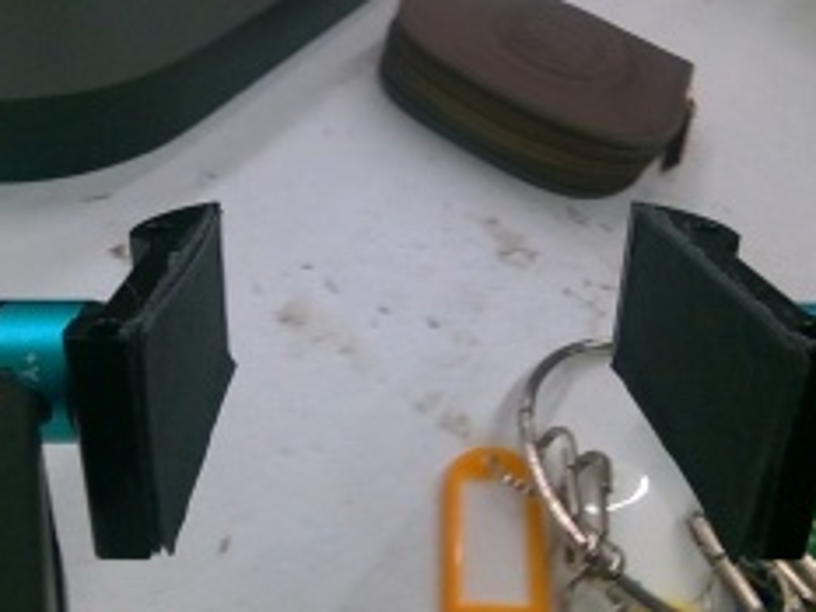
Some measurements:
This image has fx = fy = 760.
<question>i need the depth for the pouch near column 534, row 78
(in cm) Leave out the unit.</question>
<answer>25.6</answer>
